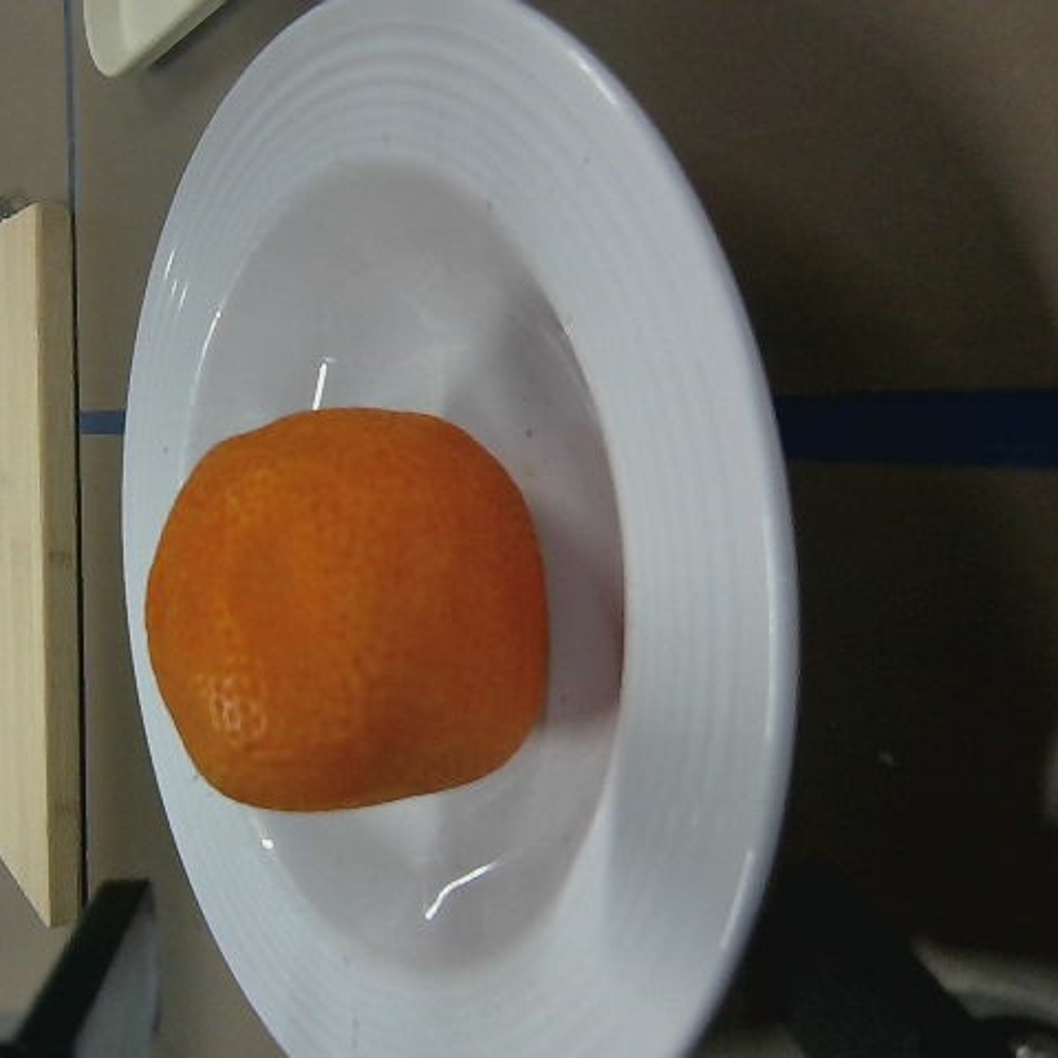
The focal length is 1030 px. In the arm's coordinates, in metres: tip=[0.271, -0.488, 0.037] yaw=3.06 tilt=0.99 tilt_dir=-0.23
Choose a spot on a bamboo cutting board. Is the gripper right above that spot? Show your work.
Bamboo cutting board: pixel (1, 292)
Spot straight below the gripper: (545, 876)
Gap right in the image: about -0.381 m
Gap up in the image: about 0.181 m
Image right, in the arm's axes = (cos(yaw), sin(yaw)) = (cos(3.06), sin(3.06)) = (-0.997, 0.082)
Image up, in the arm's axes = (-sin(yaw), cos(yaw)) = (-0.082, -0.997)
Move = gap right * image right + gap up * image up = -0.381 * (-0.997, 0.082) + 0.181 * (-0.082, -0.997) = (0.365, -0.212) m
Target = tip + move = (0.271, -0.488) + (0.365, -0.212) = (0.636, -0.700) m
Distance to move = sqrt(0.365^2 + (-0.212)^2) = 0.422 m
Lined up (within 0.02 m)? 0.422 >= 0.02, so no
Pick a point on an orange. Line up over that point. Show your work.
Orange: pixel (349, 611)
Spot straight below the gripper: (545, 876)
Gap right in the image: about -0.004 m
Gap up in the image: about 0.046 m
Image right, in the arm's axes = (cos(yaw), sin(yaw)) = (cos(3.06), sin(3.06)) = (-0.997, 0.082)
Image up, in the arm's axes = (-sin(yaw), cos(yaw)) = (-0.082, -0.997)
Move = gap right * image right + gap up * image up = -0.004 * (-0.997, 0.082) + 0.046 * (-0.082, -0.997) = (0.000, -0.046) m
Target = tip + move = (0.271, -0.488) + (0.000, -0.046) = (0.271, -0.534) m
Distance to move = sqrt(0.000^2 + (-0.046)^2) = 0.046 m
Already lined up (within 0.02 m)? 0.046 >= 0.02, so no
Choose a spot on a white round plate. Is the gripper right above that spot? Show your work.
White round plate: pixel (433, 214)
Spot straight below the gripper: (545, 876)
Gap right in the image: about -0.024 m
Gap up in the image: about 0.116 m
Image right, in the arm's axes = (cos(yaw), sin(yaw)) = (cos(3.06), sin(3.06)) = (-0.997, 0.082)
Image up, in the arm's axes = (-sin(yaw), cos(yaw)) = (-0.082, -0.997)
Move = gap right * image right + gap up * image up = -0.024 * (-0.997, 0.082) + 0.116 * (-0.082, -0.997) = (0.014, -0.118) m
Target = tip + move = (0.271, -0.488) + (0.014, -0.118) = (0.285, -0.606) m
Distance to move = sqrt(0.014^2 + (-0.118)^2) = 0.119 m
Lined up (within 0.02 m)? 0.119 >= 0.02, so no
